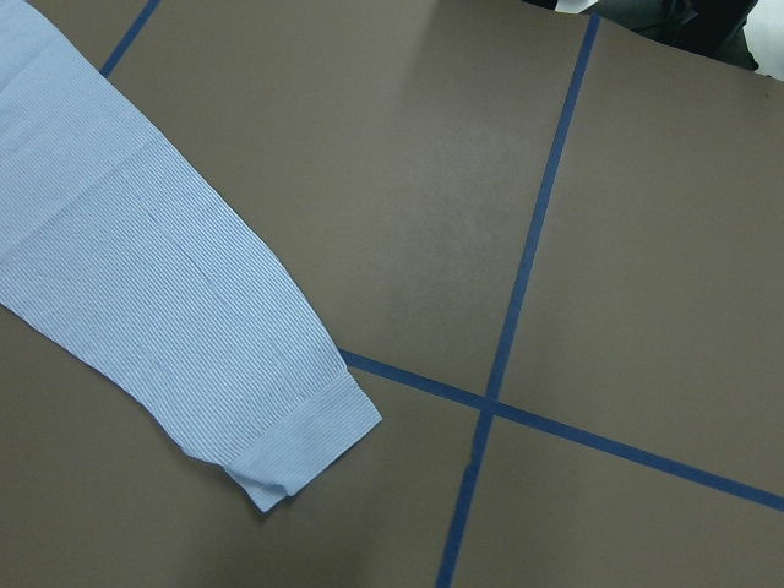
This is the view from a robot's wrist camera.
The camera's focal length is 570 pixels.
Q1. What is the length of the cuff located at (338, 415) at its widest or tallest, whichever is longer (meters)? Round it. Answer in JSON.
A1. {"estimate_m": 0.10}

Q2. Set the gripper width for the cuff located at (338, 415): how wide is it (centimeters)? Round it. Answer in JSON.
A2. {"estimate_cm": 4}

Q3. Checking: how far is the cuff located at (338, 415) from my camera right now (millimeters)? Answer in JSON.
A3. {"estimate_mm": 401}

